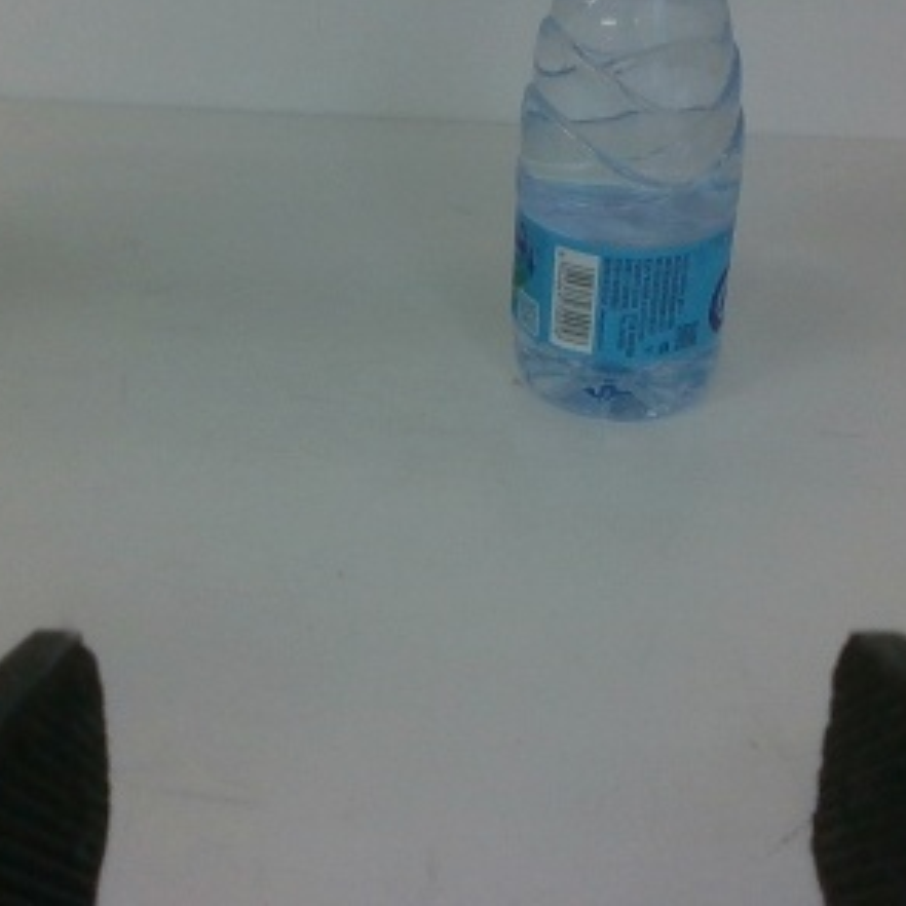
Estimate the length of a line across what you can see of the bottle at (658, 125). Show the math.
Physical span ≈ 6.1 cm
Endpoints: (520, 119), (742, 129)
Span in the image = √((742 - 520)² + (129 - 119)²) = 222 px
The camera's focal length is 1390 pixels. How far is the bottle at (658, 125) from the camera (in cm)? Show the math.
Depth = focal length × physical span / span in the image = 1390 × 6.1 / 222 = 38.2 cm
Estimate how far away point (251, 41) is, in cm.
63.9
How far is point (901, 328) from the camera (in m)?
0.477
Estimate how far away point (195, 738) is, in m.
0.314
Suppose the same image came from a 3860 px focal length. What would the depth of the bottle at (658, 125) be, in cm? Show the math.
Depth = focal length × physical span / span in the image = 3860 × 6.1 / 222 = 106.1 cm
